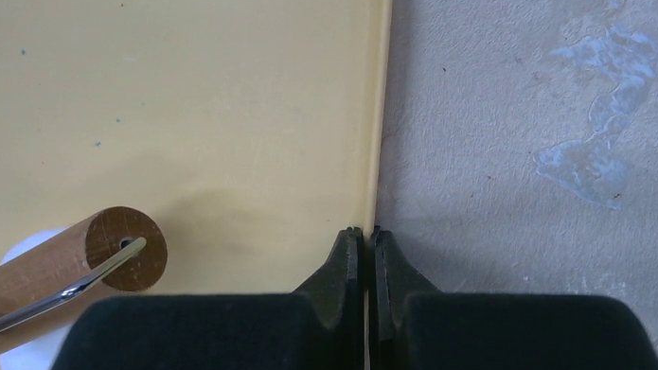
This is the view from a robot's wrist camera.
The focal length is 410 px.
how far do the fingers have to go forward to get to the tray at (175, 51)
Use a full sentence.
Measured along the approach axis, the fingertips are short of the tray at (175, 51) by 5.6 centimetres.

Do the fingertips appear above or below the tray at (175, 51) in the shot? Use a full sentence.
In the shot, the fingertips are below the tray at (175, 51).

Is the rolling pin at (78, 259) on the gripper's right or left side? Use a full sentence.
In this image, the rolling pin at (78, 259) sits on the gripper's left.

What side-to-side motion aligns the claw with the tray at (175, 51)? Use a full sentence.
The left/right gap between the gripper fingers and the tray at (175, 51) measures 7.5 centimetres left.

